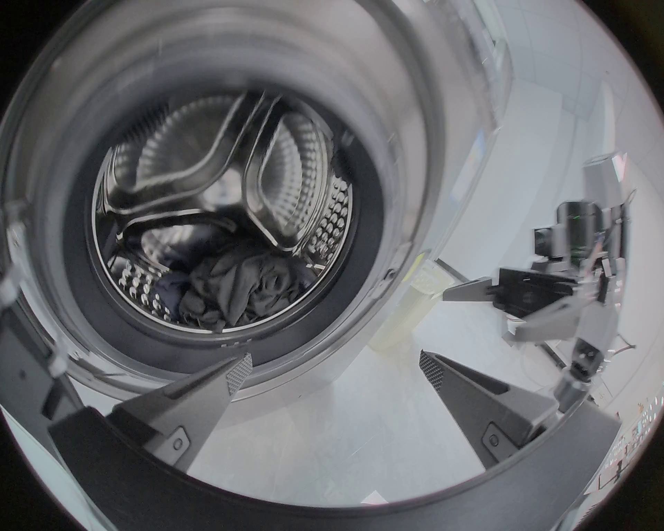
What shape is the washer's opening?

Round

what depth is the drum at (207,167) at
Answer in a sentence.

The camera's distance to the drum at (207,167) comes out to 25.8 cm.

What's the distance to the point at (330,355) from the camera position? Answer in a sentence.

The range from the camera to the point at (330,355) is 31.3 cm.

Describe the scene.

A wide-angle view looks into a front-loading washing machine with some dark, crumpled fabric at the bottom of its shiny metal interior. Two dark gripper fingers reach in from the lower edge, and another robotic gripper is visible on the right. The surroundings are mostly white.

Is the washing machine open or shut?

Open

